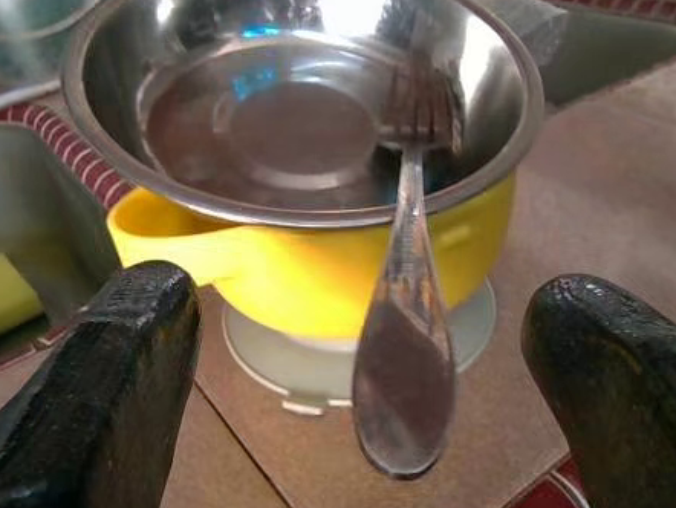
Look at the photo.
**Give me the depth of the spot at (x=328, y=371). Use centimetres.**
around 19.4 centimetres

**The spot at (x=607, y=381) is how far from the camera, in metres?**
around 0.080 metres

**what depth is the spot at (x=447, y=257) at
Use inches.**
around 6.6 inches

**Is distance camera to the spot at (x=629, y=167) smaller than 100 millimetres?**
no

